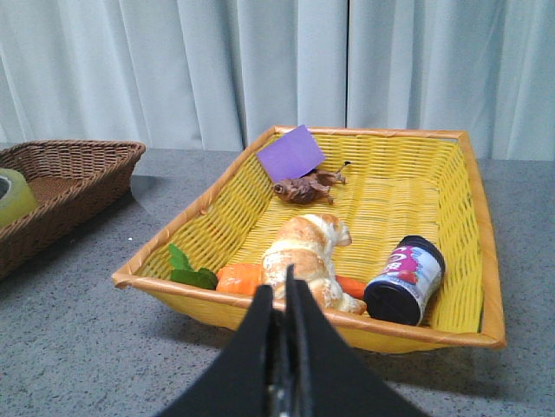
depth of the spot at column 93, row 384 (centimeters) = 33
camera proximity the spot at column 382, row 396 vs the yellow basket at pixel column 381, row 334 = spot at column 382, row 396
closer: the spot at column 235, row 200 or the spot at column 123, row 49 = spot at column 235, row 200
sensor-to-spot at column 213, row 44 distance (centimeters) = 73
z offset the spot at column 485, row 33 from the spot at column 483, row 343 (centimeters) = 37
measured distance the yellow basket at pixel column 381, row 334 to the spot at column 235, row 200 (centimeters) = 28
